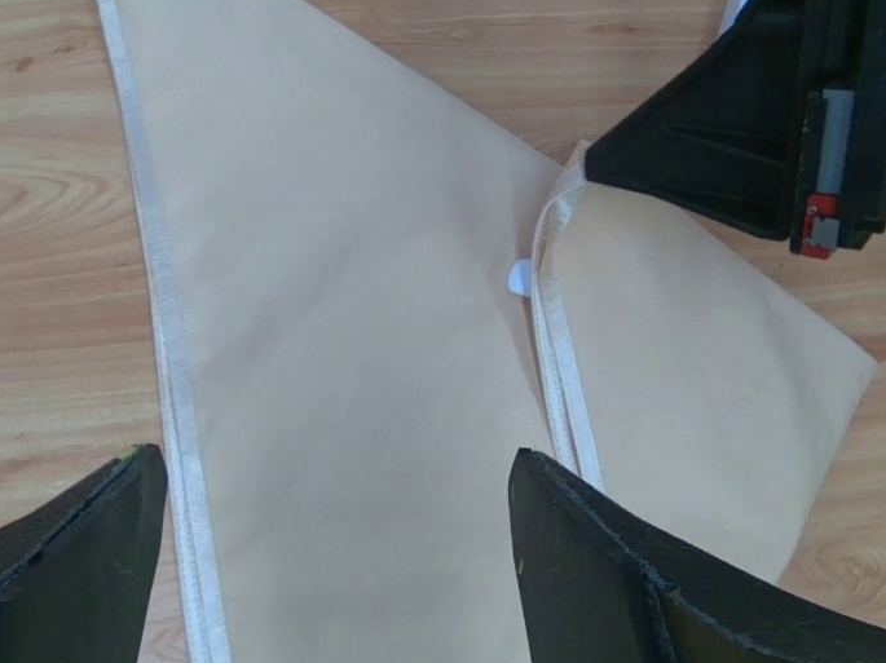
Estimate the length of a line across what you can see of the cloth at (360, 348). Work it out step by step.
Actual size ≈ 17.1 cm
Edge pixels: (159, 379), (530, 323)
Size in pixels = √((530 − 159)² + (379 − 323)²) = 375 px
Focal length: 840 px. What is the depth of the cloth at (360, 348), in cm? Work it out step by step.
Distance from the camera = focal length × actual size ÷ size in pixels = 840 × 17.1 ÷ 375 = 38.3 cm
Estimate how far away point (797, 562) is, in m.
0.38
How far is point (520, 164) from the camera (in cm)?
40.6
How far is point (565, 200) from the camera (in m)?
0.39
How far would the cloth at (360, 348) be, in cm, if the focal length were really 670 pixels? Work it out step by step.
Distance from the camera = focal length × actual size ÷ size in pixels = 670 × 17.1 ÷ 375 = 30.6 cm
